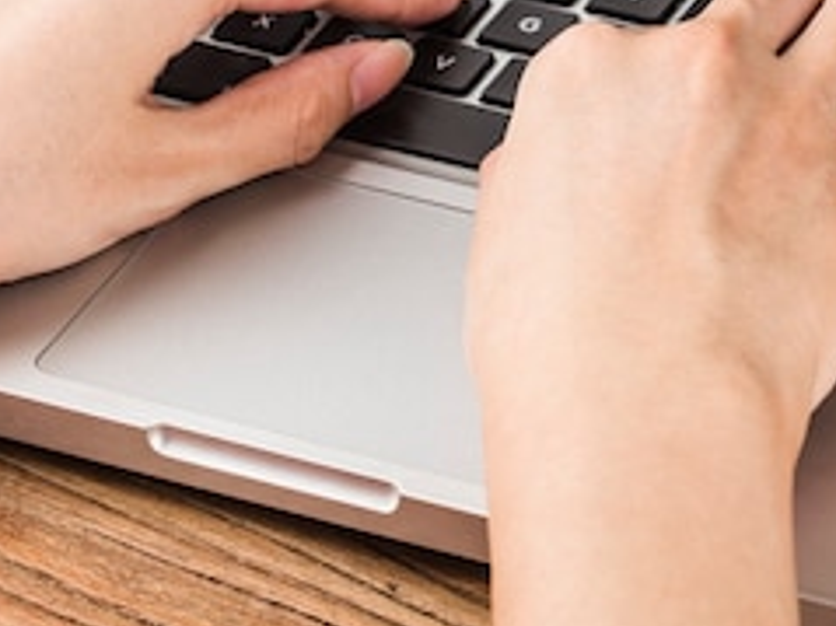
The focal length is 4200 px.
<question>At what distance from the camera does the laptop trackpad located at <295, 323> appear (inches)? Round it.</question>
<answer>Somewhere near 31 in.</answer>
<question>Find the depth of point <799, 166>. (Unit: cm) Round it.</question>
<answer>Estimated at 77 cm.</answer>
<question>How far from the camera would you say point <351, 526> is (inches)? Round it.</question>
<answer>Looks like 30 in.</answer>
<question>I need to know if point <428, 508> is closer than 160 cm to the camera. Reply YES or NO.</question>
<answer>YES</answer>
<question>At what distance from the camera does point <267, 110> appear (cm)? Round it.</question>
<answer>About 81 cm.</answer>
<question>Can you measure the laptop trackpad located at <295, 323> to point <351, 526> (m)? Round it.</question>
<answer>Close to 0.04 m.</answer>
